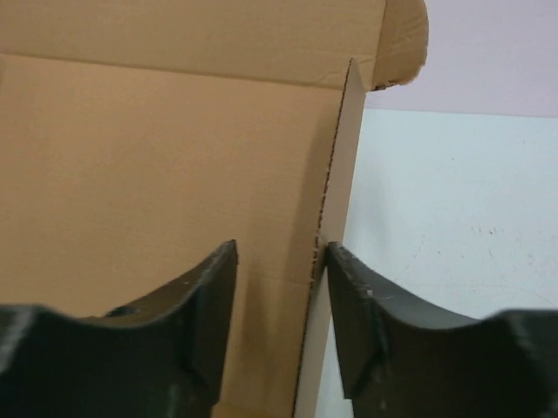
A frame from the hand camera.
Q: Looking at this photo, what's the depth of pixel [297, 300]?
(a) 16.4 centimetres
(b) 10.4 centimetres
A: (a)
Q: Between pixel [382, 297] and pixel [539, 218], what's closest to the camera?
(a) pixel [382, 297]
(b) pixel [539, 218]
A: (a)
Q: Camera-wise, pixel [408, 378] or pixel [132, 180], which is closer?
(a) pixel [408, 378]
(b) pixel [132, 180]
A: (a)
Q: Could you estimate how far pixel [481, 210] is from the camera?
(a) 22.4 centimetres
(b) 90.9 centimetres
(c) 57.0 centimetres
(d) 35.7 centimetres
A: (d)
